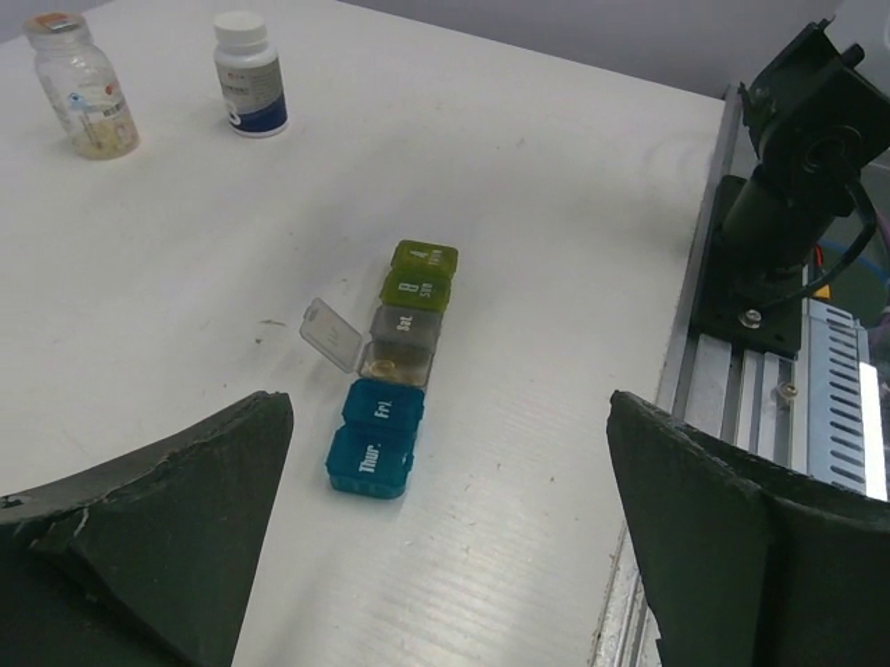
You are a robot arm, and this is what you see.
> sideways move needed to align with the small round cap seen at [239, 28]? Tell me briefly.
Looks like 162 millimetres left.
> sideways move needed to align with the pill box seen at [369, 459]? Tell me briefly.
Looks like 37 millimetres left.
